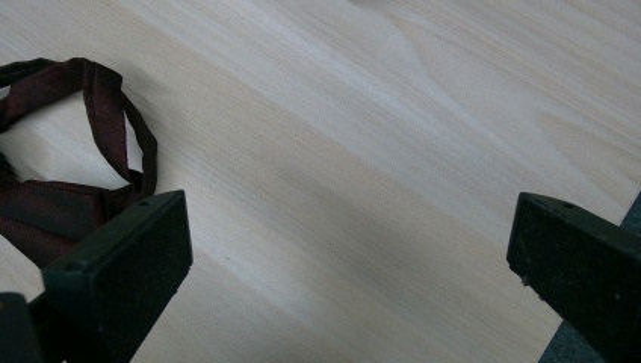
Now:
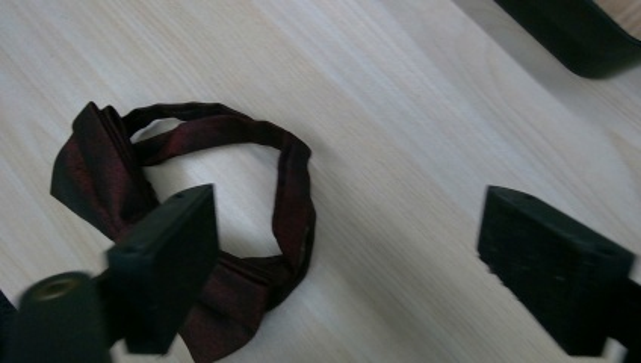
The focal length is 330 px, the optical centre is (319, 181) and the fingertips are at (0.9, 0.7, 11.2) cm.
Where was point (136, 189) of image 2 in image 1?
out of view
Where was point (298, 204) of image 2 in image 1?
[113, 120]
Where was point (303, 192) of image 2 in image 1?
[115, 107]
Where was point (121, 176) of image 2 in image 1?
out of view
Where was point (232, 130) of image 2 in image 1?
[61, 81]
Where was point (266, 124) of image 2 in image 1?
[77, 61]
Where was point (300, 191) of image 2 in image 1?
[111, 107]
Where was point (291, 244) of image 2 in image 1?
[117, 158]
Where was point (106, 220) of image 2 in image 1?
out of view
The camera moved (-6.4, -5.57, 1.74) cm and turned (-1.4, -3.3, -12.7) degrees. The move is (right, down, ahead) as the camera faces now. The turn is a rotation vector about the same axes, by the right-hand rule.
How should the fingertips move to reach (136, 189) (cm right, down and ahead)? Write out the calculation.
Same point in image 1: out of view, so can't triangulate
Depth ≈ 13.8 cm
Right of the camera = (x - centre x) × depth / focal length = (136 - 319) × 13.8 / 330 = -7.7 cm
Down from the camera = (y - centre y) × depth / focal length = (189 - 181) × 13.8 / 330 = 0.3 cm
Offset = (right, down, depth) - fingertips = (-7.7, 0.3, 13.8) - (0.9, 0.7, 11.2) = (-8.6, -0.4, 2.6) cm
If I closed now, would that point be between the fingertips? no
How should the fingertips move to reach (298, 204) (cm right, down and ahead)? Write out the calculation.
Same point in image 1: (113, 120)
Lens distortion: small
Corrected for the turn = (113, 120) rotated by (1.4, 3.3, 12.7) degrees = (156, 73)
Shift in x = 156 - 298 = -142 px
Pixels from centre = 156 - 319 = -163 px
Depth = (focal length × move right - pixels from centre × move ahead) / shift = (330 × (-6.4) - (-163) × 1.74) / (-142) = (-2112 - (-283.62)) / (-142) = -1828.38 / (-142) = 12.9 cm
Right of the camera = (x - centre x) × depth / focal length = (298 - 319) × 12.9 / 330 = -0.8 cm
Down from the camera = (y - centre y) × depth / focal length = (204 - 181) × 12.9 / 330 = 0.9 cm
Offset = (right, down, depth) - fingertips = (-0.8, 0.9, 12.9) - (0.9, 0.7, 11.2) = (-1.7, 0.2, 1.7) cm
If I closed now, would that point be between the fingertips? no
